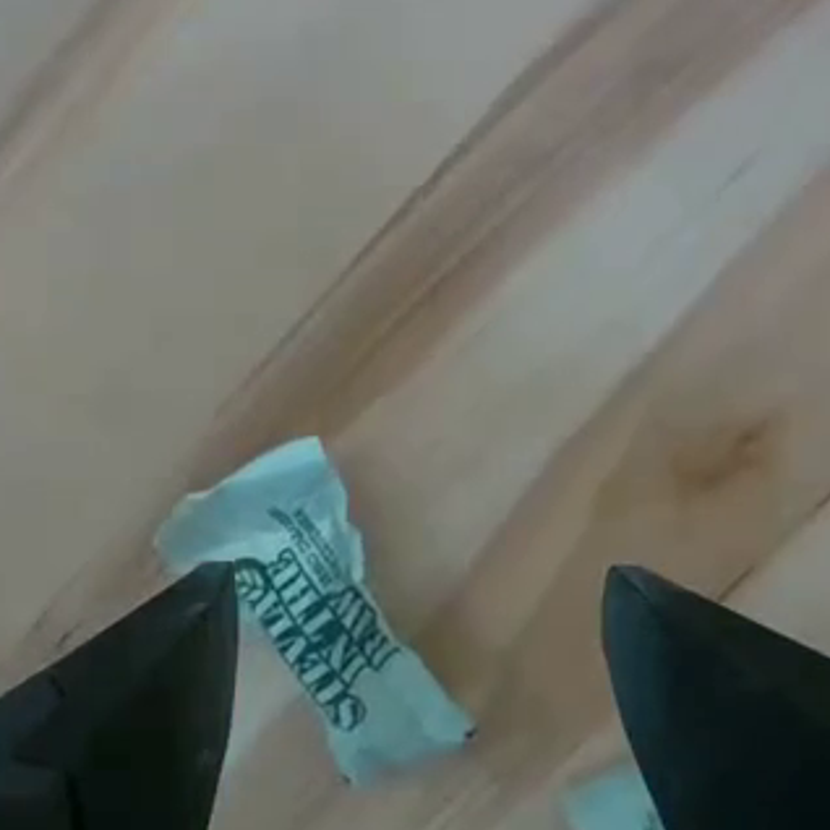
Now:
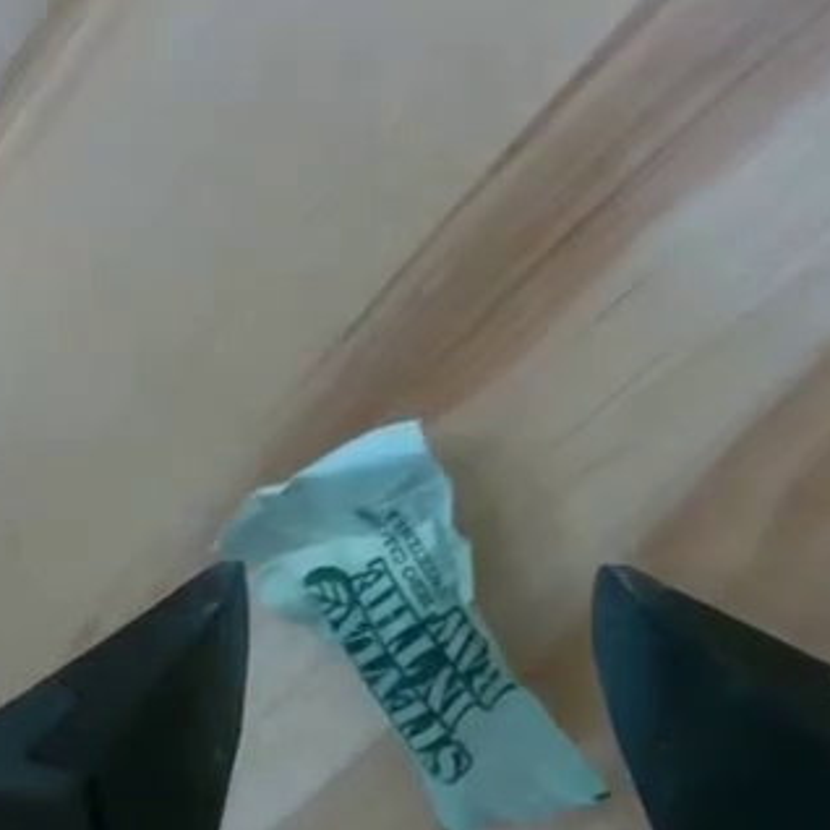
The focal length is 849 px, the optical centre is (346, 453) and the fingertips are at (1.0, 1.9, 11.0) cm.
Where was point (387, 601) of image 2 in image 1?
[295, 583]
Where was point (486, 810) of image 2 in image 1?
[378, 751]
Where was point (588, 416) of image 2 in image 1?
[449, 431]
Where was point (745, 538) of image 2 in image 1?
[571, 525]
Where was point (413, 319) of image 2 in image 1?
[314, 355]
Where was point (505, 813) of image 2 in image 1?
[392, 752]
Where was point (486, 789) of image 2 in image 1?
[378, 734]
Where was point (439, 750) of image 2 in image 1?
[339, 703]
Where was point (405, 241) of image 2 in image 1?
[307, 294]
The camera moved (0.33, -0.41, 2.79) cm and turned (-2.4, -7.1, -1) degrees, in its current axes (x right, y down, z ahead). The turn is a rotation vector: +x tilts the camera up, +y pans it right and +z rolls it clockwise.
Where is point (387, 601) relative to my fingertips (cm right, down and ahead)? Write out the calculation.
Match in image 1: (295, 583)
Lens distortion: small
With the camera's turn undone = (295, 583) rotated by (2.4, 7.1, 1) degrees = (398, 547)
Shift in y = 547 - 601 = -54 px
Pixels from centre = 547 - 453 = 94 px
Depth = (focal length · move down - pixels from centre · move ahead) / shift = (849 · (-0.41) - 94 · 2.79) / (-54) = (-348.09 - 262.26) / (-54) = -610.35 / (-54) = 11.3 cm
Right of the camera = (x - centre x) · depth / focal length = (387 - 346) · 11.3 / 849 = 0.5 cm
Down from the camera = (y - centre y) · depth / focal length = (601 - 453) · 11.3 / 849 = 2.0 cm
Offset = (right, down, depth) - fingertips = (0.5, 2.0, 11.3) - (1.0, 1.9, 11.0) = (-0.5, 0.1, 0.3) cm
Would the fingertips close on that exact spot? yes
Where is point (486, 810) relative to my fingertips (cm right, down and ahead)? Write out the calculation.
Match in image 1: (378, 751)
Lens distortion: small
With the camera's turn undone = (378, 751) rotated by (2.4, 7.1, 1) degrees = (478, 716)
Shift in y = 716 - 810 = -94 px
Pixels from centre = 716 - 453 = 263 px
Depth = (focal length · move down - pixels from centre · move ahead) / shift = (849 · (-0.41) - 263 · 2.79) / (-94) = (-348.09 - 733.77) / (-94) = -1081.86 / (-94) = 11.5 cm
Right of the camera = (x - centre x) · depth / focal length = (486 - 346) · 11.5 / 849 = 1.9 cm
Down from the camera = (y - centre y) · depth / focal length = (810 - 453) · 11.5 / 849 = 4.8 cm
Offset = (right, down, depth) - fingertips = (1.9, 4.8, 11.5) - (1.0, 1.9, 11.0) = (0.9, 2.9, 0.5) cm
Would the fingertips close on that exact spot? no
